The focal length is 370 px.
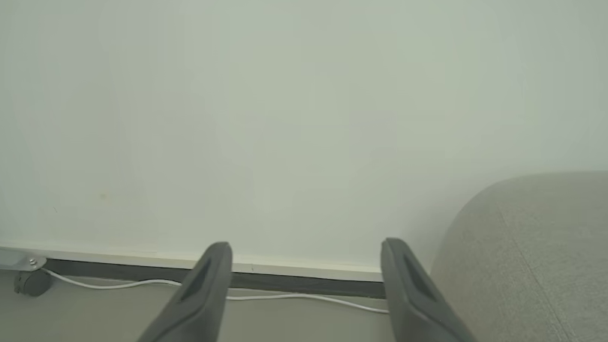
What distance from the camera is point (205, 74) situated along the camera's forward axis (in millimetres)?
565

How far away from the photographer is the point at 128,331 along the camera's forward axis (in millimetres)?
651

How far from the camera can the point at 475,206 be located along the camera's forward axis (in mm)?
419

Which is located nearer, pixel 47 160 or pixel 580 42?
pixel 580 42

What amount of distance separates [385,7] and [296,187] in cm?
29.4

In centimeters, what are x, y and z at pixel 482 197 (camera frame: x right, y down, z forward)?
(20.2, 3.0, 42.2)

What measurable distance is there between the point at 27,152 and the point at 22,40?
0.670 ft

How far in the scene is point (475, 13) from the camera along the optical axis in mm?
482

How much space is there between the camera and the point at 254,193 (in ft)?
2.124

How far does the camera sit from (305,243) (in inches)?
26.96

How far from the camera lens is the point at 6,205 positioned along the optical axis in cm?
74.3

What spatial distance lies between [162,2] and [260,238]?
405 millimetres

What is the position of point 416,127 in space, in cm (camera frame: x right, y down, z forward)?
(16.5, -6.2, 55.7)

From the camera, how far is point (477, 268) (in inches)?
13.38

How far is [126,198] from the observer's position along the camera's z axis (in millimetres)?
693

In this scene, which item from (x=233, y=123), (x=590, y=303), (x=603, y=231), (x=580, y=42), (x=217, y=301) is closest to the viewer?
(x=217, y=301)

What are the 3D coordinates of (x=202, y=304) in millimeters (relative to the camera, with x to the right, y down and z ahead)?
(-24, 31, 82)

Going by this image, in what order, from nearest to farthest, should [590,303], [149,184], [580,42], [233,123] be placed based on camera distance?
[590,303]
[580,42]
[233,123]
[149,184]

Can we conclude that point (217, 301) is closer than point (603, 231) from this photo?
Yes

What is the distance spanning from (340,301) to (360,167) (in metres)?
0.278

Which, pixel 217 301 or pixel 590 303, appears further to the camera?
pixel 590 303

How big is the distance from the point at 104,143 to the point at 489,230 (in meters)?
0.606

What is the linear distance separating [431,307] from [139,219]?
72.4cm
